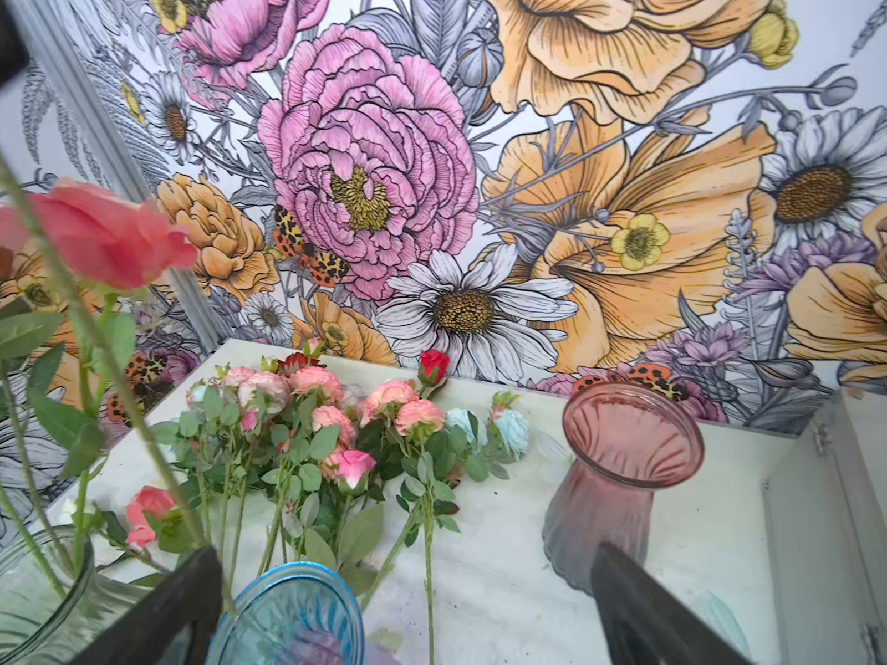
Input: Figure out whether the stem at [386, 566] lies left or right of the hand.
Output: left
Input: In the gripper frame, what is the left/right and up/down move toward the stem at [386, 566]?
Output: 0.9 in left, 13.3 in down
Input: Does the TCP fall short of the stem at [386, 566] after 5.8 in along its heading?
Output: yes
